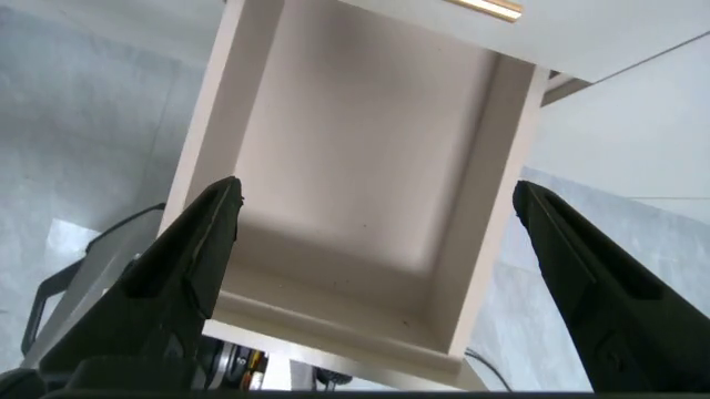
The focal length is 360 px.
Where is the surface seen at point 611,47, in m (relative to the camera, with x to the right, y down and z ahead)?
(0.189, -0.110, 0.263)

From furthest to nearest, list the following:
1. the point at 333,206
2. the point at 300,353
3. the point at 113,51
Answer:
the point at 113,51
the point at 333,206
the point at 300,353

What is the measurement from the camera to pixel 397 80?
499 mm

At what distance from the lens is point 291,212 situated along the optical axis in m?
0.536

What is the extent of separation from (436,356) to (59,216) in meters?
0.935

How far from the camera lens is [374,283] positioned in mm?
539

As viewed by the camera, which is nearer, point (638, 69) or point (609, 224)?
point (638, 69)

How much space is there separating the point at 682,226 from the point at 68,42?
4.985 ft

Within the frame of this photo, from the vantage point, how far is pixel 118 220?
2.848 feet

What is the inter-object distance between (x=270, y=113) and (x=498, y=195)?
0.324 m

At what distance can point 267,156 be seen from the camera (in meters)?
0.528

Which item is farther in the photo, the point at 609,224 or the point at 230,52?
the point at 609,224

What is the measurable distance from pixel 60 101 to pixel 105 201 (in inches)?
10.05

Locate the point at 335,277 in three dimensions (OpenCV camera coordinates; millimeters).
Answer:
(-25, 120, 541)

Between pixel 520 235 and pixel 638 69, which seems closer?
pixel 638 69

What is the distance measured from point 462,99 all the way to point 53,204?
3.130 ft

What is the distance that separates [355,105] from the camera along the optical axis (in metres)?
0.514

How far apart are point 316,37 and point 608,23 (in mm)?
353

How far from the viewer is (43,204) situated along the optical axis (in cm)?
86.8

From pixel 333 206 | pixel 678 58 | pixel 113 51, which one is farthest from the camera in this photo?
pixel 113 51

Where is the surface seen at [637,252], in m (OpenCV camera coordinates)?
(0.685, 0.133, 0.866)

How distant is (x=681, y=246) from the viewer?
0.866 meters

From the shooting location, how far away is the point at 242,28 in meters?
0.404
